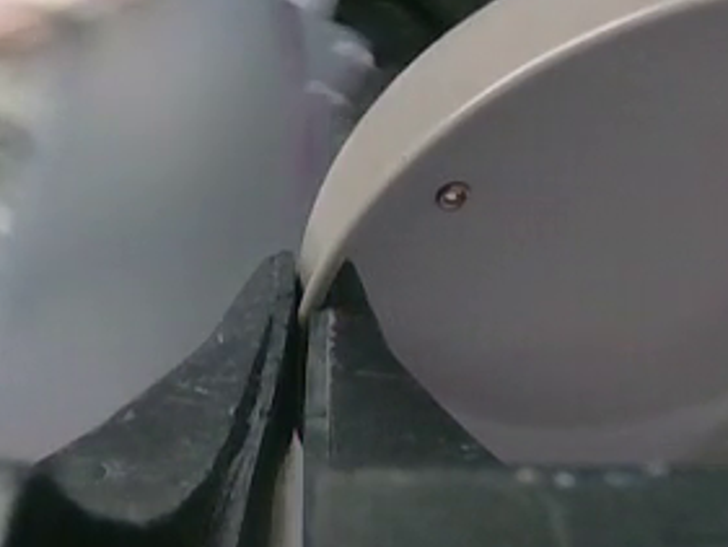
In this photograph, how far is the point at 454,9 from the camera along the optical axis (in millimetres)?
493

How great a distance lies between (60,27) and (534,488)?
94.4cm

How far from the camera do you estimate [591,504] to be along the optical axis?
0.034 m

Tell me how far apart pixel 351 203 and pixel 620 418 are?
85 millimetres

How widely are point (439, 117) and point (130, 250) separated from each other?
0.646 metres

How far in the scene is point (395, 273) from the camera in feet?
0.485

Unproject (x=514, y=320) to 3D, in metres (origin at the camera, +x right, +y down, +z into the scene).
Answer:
(0.023, 0.007, 0.162)

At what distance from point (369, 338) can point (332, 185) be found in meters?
0.026

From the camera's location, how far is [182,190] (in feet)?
2.367

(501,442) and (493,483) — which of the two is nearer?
(493,483)

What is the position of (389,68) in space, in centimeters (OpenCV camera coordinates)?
(1.4, -11.0, 54.2)

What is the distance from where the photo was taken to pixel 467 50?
11.6 cm

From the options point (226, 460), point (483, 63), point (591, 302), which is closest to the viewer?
point (226, 460)

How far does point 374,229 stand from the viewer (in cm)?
14.0

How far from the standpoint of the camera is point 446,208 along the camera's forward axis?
14.1 centimetres

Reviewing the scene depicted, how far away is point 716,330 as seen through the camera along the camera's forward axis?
170mm

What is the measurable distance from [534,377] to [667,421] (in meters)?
0.029

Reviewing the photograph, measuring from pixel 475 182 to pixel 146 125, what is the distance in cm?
67.0

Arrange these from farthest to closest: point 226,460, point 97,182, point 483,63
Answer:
point 97,182
point 483,63
point 226,460

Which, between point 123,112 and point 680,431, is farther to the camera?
point 123,112

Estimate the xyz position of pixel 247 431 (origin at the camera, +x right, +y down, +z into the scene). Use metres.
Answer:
(-0.010, 0.013, 0.088)

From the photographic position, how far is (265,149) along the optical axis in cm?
68.9

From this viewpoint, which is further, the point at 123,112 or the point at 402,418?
the point at 123,112
